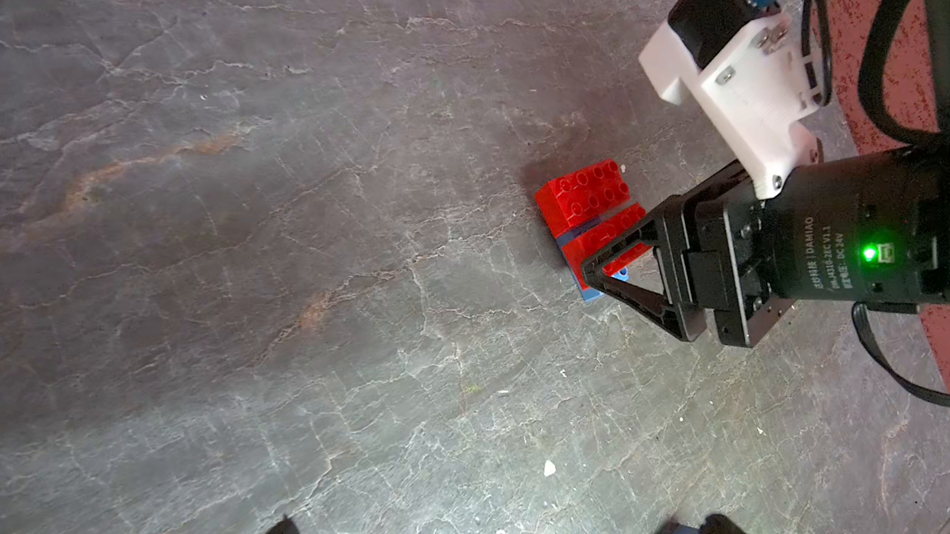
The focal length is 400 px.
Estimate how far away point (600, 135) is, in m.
0.35
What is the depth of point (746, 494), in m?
0.33
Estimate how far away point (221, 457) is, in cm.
19.0
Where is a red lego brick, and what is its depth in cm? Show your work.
Pixel: (591, 191)
Endpoints: (543, 214), (620, 175)
Size in pixels = √((620 - 543)² + (214 - 175)²) = 86 px
True size ≈ 6.3 cm
Depth = focal length × true size / size in pixels = 400 × 6.3 / 86 = 29.3 cm
